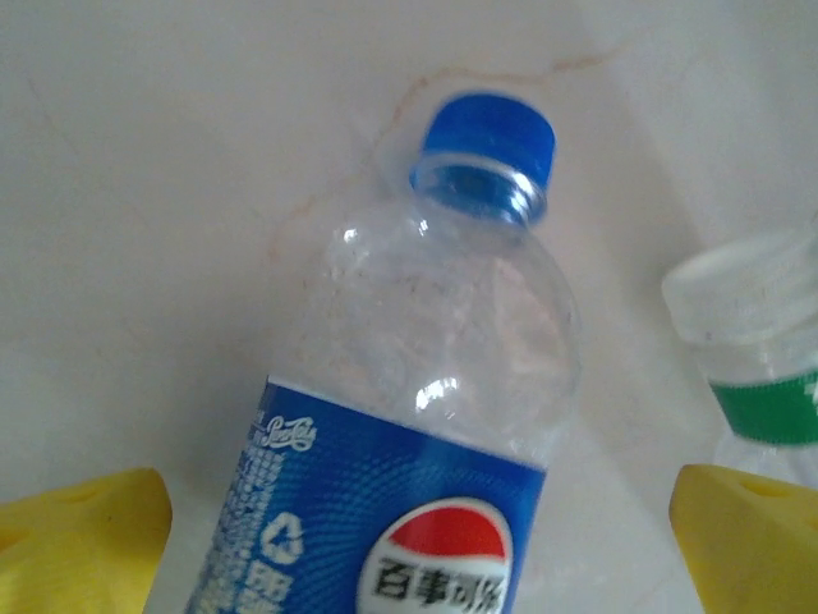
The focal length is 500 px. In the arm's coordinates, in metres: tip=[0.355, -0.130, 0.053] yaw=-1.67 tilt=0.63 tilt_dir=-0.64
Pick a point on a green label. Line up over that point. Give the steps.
Green label: at (776, 412)
Going straight down, the gripper lands at: (418, 493)
Offset right in the image ≈ 0.096 m
Offset up in the image ≈ 0.010 m
Image right, in the arm's axes = (cos(yaw), sin(yaw)) = (cos(-1.67), sin(-1.67)) = (-0.099, -0.995)
Image up, in the arm's axes = (-sin(yaw), cos(yaw)) = (0.995, -0.099)
Move = offset right × image right + offset up × image up = 0.096 × (-0.099, -0.995) + 0.010 × (0.995, -0.099) = (0.000, -0.097) m
Goal = tip + move = (0.355, -0.130) + (0.000, -0.097) = (0.355, -0.227) m
Length of the move = √(0.000² + (-0.097)²) = 0.097 m
Lined up to begin with (within 0.02 m)? 0.097 ≥ 0.02, so no
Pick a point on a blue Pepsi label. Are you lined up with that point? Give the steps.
Blue Pepsi label: at (355, 512)
Going straight down, the gripper lands at: (418, 493)
Offset right in the image ≈ -0.017 m
Offset up in the image ≈ 0.004 m
Image right, in the arm's axes = (cos(yaw), sin(yaw)) = (cos(-1.67), sin(-1.67)) = (-0.099, -0.995)
Image up, in the arm's axes = (-sin(yaw), cos(yaw)) = (0.995, -0.099)
Move = offset right × image right + offset up × image up = -0.017 × (-0.099, -0.995) + 0.004 × (0.995, -0.099) = (0.006, 0.017) m
Goal = tip + move = (0.355, -0.130) + (0.006, 0.017) = (0.361, -0.113) m
Length of the move = √(0.006² + 0.017²) = 0.018 m
Lined up (within 0.02 m)? 0.018 < 0.02, so yes
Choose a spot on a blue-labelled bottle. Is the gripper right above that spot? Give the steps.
Blue-labelled bottle: at (387, 485)
Going straight down, the gripper lands at: (418, 493)
Offset right in the image ≈ -0.012 m
Offset up in the image ≈ 0.008 m
Image right, in the arm's axes = (cos(yaw), sin(yaw)) = (cos(-1.67), sin(-1.67)) = (-0.099, -0.995)
Image up, in the arm's axes = (-sin(yaw), cos(yaw)) = (0.995, -0.099)
Move = offset right × image right + offset up × image up = -0.012 × (-0.099, -0.995) + 0.008 × (0.995, -0.099) = (0.009, 0.011) m
Goal = tip + move = (0.355, -0.130) + (0.009, 0.011) = (0.364, -0.119) m
Length of the move = √(0.009² + 0.011²) = 0.014 m
Lined up (within 0.02 m)? 0.014 < 0.02, so yes
